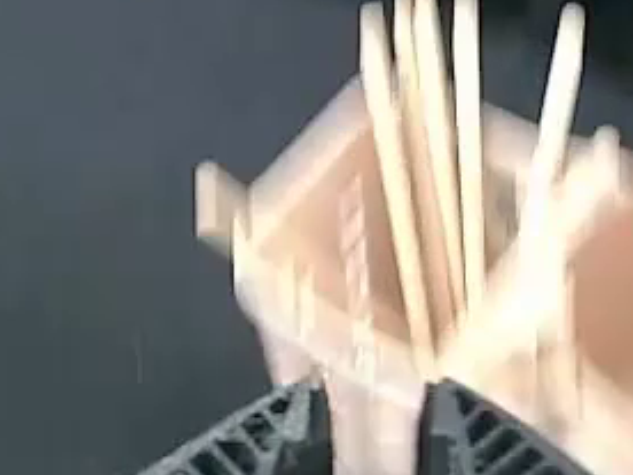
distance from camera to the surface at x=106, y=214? 0.437 metres
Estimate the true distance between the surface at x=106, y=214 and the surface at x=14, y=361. 0.071 metres
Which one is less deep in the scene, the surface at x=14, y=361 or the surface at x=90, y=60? the surface at x=14, y=361
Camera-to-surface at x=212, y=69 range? 0.472 metres
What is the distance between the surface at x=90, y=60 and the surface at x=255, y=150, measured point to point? 0.097 metres
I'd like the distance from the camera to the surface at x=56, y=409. 0.389 metres
